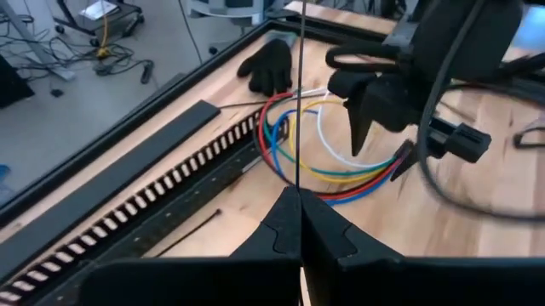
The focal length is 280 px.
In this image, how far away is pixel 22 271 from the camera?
0.33 meters

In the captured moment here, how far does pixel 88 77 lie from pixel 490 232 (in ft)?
8.31

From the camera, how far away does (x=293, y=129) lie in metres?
0.46

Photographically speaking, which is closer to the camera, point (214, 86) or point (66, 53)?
point (214, 86)

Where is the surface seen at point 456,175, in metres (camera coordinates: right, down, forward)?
(0.262, 0.029, 0.394)

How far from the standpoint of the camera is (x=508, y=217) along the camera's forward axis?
1.143ft

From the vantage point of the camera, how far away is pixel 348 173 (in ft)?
1.31

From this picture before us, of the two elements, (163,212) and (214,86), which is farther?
(214,86)

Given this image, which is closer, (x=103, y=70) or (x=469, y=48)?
(x=469, y=48)

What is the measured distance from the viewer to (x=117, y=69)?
2146 mm

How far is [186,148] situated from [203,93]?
14.4 centimetres

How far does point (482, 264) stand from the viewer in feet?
0.12

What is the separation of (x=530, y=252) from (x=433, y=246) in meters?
0.11

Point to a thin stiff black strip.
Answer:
(300,85)

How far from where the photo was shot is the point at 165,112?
50.9 centimetres

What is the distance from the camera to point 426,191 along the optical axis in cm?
37.9

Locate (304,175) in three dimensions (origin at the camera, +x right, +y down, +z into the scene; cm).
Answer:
(4.4, 2.9, 40.4)

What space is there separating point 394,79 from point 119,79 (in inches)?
88.39
